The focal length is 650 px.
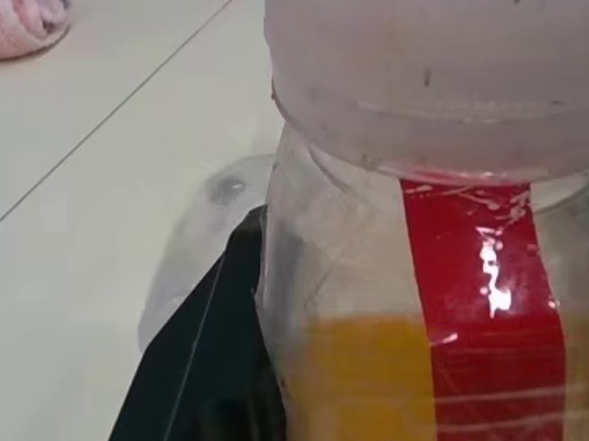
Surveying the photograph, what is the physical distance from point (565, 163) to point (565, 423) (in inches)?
0.94

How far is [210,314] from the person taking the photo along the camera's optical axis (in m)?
0.069

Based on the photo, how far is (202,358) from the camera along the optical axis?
2.53 inches

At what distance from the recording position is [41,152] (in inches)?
15.82

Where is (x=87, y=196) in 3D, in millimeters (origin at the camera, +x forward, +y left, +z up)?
(359, 109, 14)

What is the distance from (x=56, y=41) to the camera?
1.792ft

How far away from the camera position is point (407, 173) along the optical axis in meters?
0.057

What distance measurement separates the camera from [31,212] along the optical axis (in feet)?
1.152

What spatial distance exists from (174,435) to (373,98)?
0.110ft

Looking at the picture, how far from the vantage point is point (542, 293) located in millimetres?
55

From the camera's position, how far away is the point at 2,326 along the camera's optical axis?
0.287 m

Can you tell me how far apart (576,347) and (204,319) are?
0.036m

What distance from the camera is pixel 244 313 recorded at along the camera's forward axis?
0.068m

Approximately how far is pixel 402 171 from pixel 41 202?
0.332 m

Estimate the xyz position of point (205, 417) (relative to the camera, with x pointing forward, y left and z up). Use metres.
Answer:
(0.060, 0.008, -0.017)

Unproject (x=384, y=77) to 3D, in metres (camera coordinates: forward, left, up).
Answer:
(0.053, -0.008, 0.012)

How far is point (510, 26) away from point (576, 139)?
0.041ft
